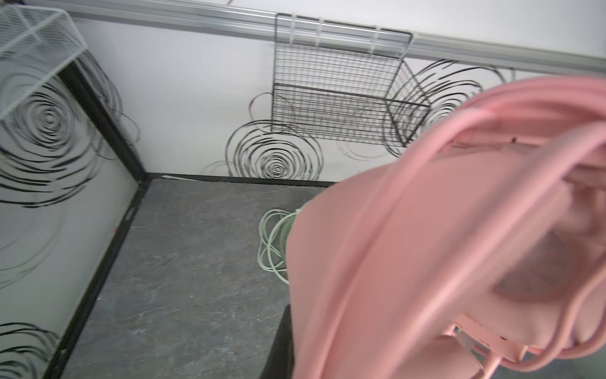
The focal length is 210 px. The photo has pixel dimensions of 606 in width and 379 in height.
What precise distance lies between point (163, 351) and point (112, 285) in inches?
7.46

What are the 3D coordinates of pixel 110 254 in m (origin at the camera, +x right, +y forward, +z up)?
(-0.479, 0.533, -0.146)

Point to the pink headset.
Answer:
(426,262)

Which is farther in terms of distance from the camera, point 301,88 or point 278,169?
point 278,169

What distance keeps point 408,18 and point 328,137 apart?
30.4 centimetres

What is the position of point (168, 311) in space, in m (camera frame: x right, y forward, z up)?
(-0.291, 0.466, -0.244)

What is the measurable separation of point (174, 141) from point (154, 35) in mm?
263

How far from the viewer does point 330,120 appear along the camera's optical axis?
59.2 cm

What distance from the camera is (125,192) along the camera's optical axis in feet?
2.06

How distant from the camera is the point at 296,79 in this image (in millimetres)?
480

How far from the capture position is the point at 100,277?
50.4 centimetres

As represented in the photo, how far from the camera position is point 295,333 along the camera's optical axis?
7.0 cm

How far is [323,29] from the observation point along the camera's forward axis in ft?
1.28

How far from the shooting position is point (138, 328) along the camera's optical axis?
44.2cm

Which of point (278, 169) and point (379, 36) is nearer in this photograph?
point (379, 36)

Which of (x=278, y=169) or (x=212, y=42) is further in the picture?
(x=278, y=169)

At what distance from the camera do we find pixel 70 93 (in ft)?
1.51

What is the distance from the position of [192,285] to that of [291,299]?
52.1 centimetres
